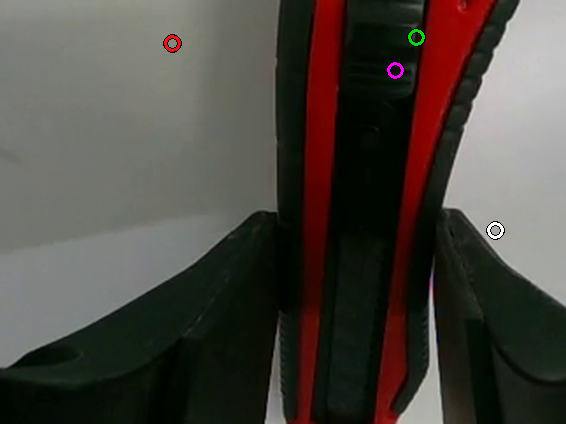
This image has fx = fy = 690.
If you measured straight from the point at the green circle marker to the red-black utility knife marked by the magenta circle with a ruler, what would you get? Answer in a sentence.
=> In the real scene, the point at the green circle marker and the red-black utility knife marked by the magenta circle are separated by 0.3 inches, point to point.
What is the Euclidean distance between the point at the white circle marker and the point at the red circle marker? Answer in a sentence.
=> Measured point to point, the point at the white circle marker and the point at the red circle marker are 3.7 inches apart.
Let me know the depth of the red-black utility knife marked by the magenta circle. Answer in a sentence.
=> Relative to the camera, the red-black utility knife marked by the magenta circle sits at a depth of 4.6 inches.
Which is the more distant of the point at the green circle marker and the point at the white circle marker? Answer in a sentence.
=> Given the point at the green circle marker and the point at the white circle marker, the farther one from the lens is the point at the white circle marker.
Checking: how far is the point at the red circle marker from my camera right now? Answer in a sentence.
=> The distance from the camera to the point at the red circle marker is 5.5 inches.
